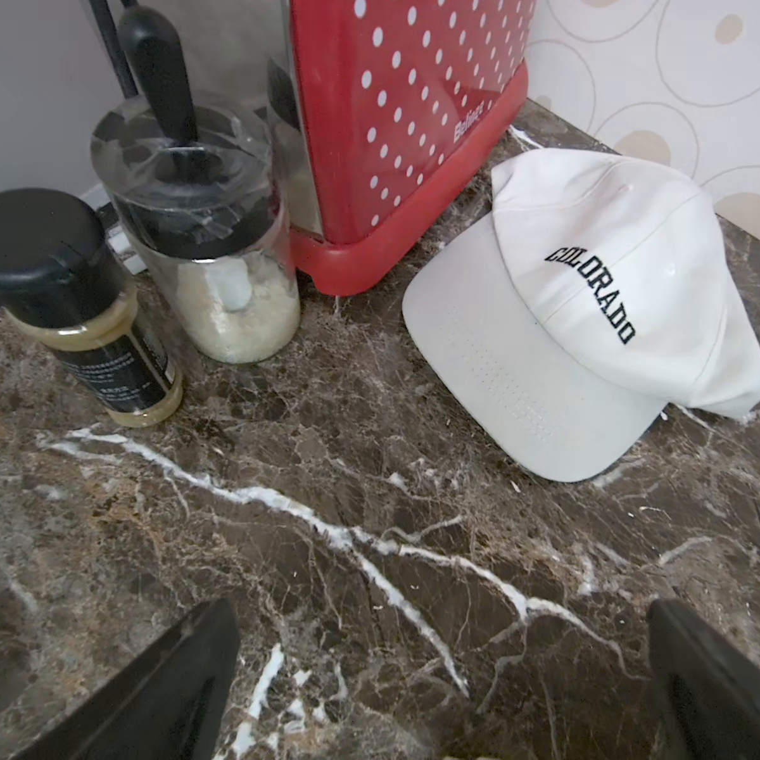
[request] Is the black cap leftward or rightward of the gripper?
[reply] The black cap? left.
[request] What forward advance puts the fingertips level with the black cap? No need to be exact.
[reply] About 8 cm along the axis.
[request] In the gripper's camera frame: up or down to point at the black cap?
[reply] Up, in the image.
